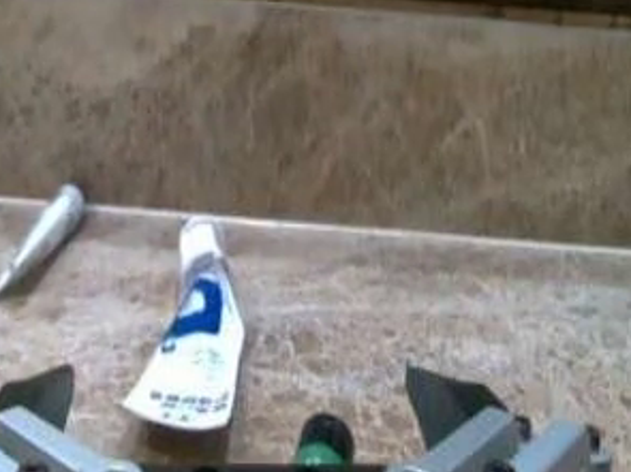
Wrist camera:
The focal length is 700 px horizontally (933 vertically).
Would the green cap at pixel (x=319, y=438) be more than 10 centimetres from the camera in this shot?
yes
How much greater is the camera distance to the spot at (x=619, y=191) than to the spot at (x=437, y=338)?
Measured from the camera, the spot at (x=619, y=191) sits behind the spot at (x=437, y=338) by 11.5 centimetres.
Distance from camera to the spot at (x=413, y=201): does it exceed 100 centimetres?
no
